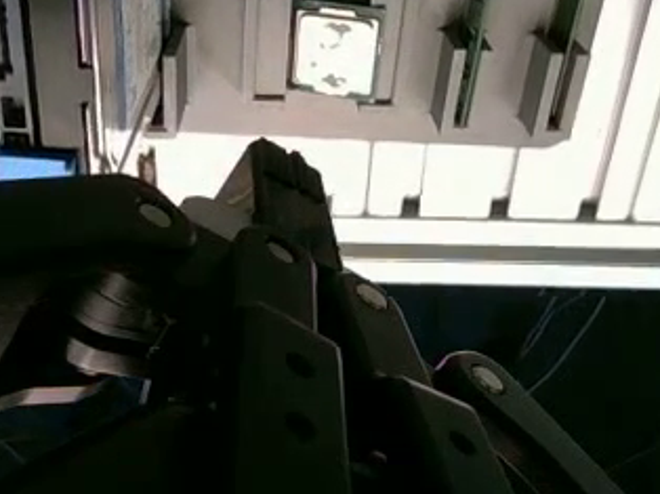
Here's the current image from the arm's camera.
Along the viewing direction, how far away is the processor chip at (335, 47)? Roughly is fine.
330 millimetres
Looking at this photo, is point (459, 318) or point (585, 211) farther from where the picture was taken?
Point (459, 318)
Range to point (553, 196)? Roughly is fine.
391 millimetres
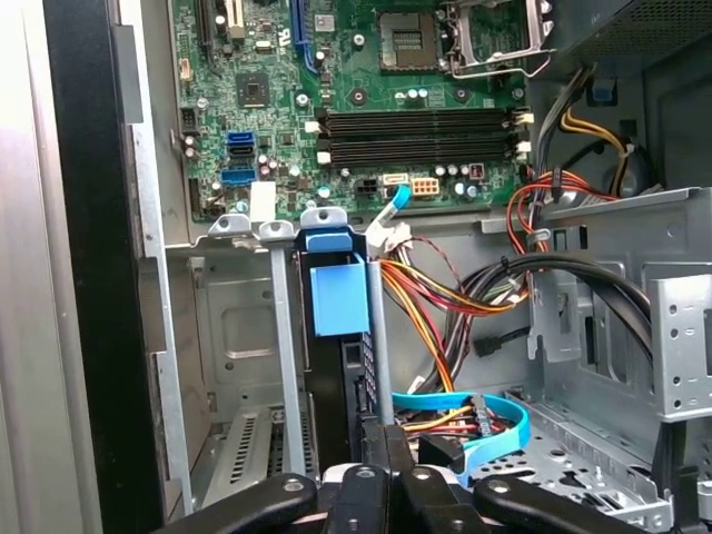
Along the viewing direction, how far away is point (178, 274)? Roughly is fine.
263 millimetres
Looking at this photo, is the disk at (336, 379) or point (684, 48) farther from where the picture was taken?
Point (684, 48)
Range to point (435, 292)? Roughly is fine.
266 millimetres
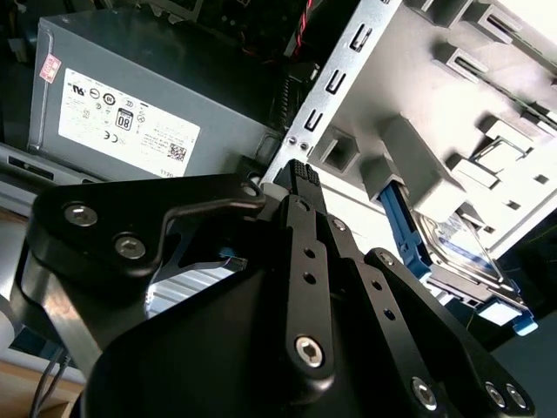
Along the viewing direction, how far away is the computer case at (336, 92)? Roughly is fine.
171 millimetres
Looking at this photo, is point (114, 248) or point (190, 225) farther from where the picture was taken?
Point (190, 225)
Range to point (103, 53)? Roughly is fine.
180 millimetres
